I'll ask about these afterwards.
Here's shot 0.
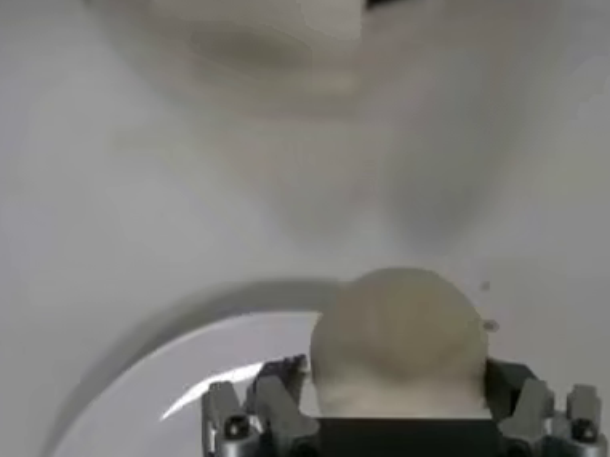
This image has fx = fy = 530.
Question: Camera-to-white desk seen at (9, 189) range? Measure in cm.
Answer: 37.2 cm

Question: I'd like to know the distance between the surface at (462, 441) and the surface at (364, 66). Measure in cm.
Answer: 32.1 cm

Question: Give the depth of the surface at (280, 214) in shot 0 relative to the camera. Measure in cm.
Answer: 38.1 cm

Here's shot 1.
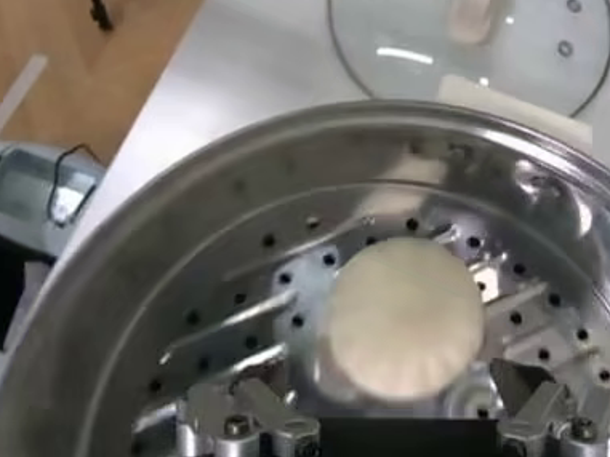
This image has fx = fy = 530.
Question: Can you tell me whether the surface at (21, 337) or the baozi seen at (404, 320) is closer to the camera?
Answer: The surface at (21, 337)

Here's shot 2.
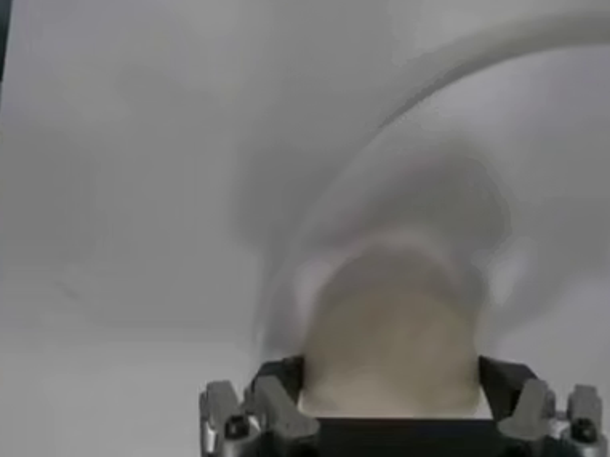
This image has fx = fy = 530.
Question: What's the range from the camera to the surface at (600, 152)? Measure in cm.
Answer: 23.0 cm

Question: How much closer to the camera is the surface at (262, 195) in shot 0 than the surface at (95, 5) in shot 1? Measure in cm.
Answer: 98.1 cm

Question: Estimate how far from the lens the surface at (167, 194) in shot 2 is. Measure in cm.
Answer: 26.2 cm

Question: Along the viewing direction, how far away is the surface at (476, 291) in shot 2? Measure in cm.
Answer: 24.1 cm

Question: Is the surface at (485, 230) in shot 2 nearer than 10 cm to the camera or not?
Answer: No

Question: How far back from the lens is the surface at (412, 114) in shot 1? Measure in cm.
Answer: 23.2 cm

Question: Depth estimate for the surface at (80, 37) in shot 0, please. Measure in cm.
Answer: 39.8 cm

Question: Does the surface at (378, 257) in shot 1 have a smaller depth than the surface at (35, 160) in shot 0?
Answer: Yes

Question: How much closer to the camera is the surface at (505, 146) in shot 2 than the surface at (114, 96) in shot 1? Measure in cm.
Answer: 113.5 cm

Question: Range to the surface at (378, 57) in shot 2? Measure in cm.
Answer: 25.3 cm

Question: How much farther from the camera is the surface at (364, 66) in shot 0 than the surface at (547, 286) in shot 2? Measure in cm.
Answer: 17.3 cm

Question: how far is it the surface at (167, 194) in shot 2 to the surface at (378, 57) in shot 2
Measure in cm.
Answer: 11.9 cm

